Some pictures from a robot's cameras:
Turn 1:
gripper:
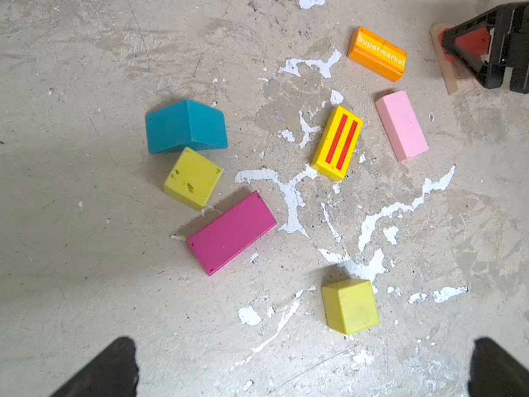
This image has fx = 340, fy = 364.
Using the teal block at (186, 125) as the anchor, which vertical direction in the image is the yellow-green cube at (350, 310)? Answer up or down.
down
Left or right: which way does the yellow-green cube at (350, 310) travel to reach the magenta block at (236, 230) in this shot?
left
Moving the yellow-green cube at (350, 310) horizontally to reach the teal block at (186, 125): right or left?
left
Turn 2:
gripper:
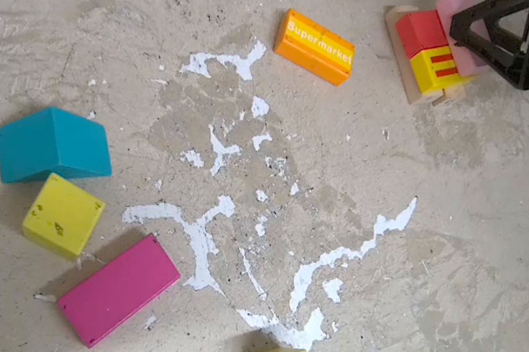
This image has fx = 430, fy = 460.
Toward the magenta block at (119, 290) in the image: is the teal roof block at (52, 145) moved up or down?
down
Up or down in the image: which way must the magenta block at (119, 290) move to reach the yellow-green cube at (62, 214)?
up
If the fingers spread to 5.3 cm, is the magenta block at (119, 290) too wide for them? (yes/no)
no
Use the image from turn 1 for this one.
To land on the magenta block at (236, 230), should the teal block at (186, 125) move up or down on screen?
down
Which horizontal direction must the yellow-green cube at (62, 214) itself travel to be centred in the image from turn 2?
right
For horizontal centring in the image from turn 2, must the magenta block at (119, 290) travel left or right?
right
